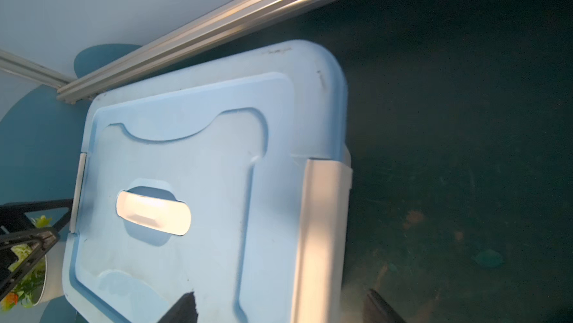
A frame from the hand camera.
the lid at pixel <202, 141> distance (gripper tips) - 0.120 m
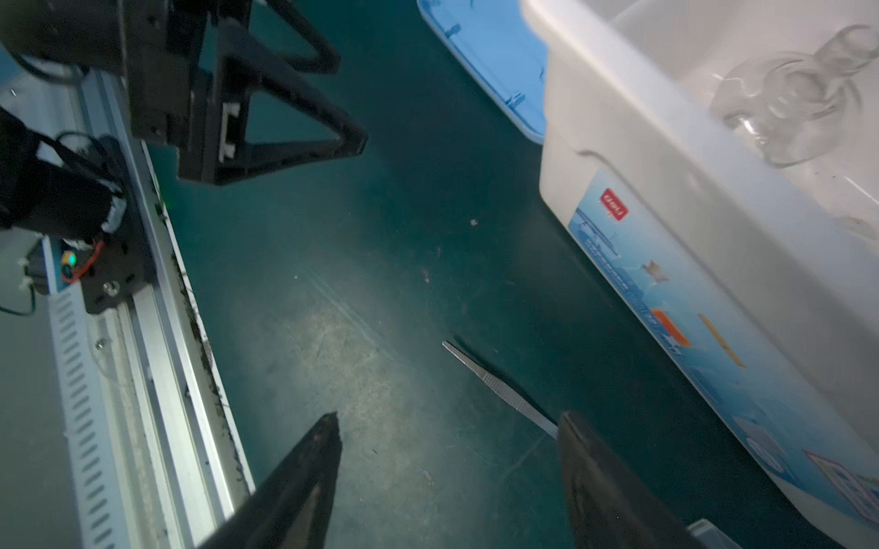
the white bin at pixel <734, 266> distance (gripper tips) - 0.108 m
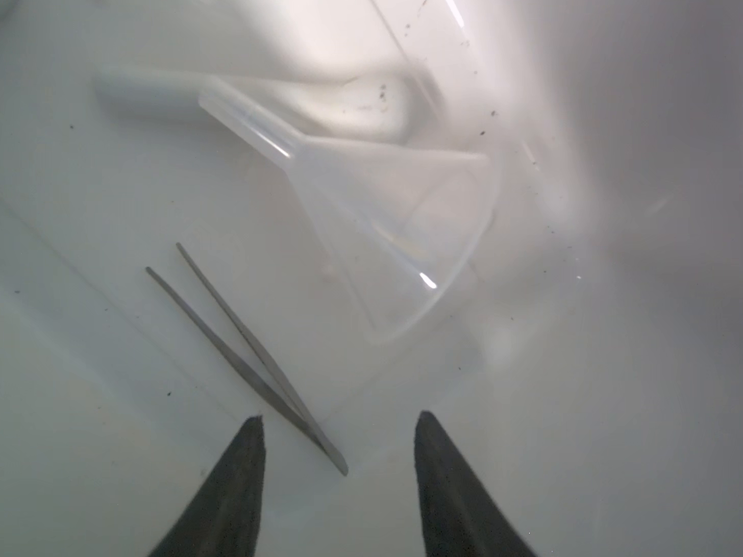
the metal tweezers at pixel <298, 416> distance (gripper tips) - 0.065 m
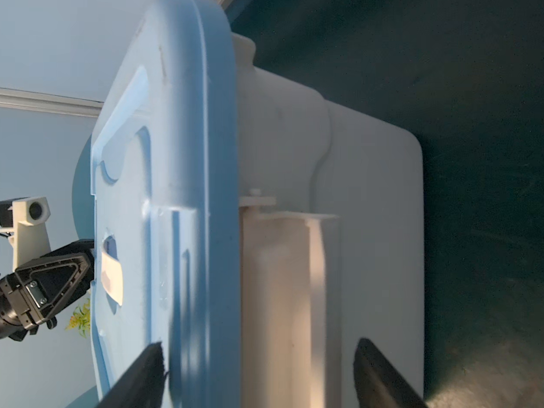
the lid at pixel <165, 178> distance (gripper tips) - 0.060 m
